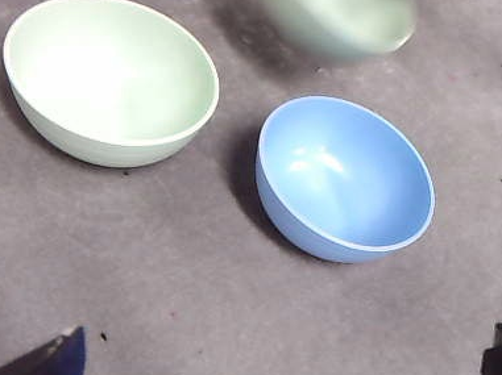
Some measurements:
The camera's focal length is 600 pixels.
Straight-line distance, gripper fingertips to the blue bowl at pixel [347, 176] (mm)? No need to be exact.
364 mm
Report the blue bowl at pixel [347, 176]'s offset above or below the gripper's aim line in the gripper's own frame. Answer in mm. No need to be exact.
down by 61 mm
